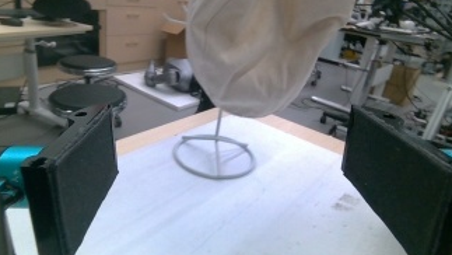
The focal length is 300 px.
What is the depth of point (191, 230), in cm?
35.0
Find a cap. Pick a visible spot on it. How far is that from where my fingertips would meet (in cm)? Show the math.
Where the fingertips would meet: at (226, 126), depth: about 11.4 cm
Cap: at (267, 16), depth: about 34.1 cm
Ahead = object depth - fingertip depth = 34.1 - 11.4 = 22.7 cm
Right of the fingertips: about 6.6 cm
Down from the fingertips: about -10.9 cm
Total distance = sqrt(ahead^2 + right^2 + down^2) = sqrt(22.7^2 + 6.6^2 + (-10.9)^2) = 26.0 cm
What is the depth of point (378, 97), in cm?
312.6
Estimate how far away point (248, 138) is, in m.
0.589
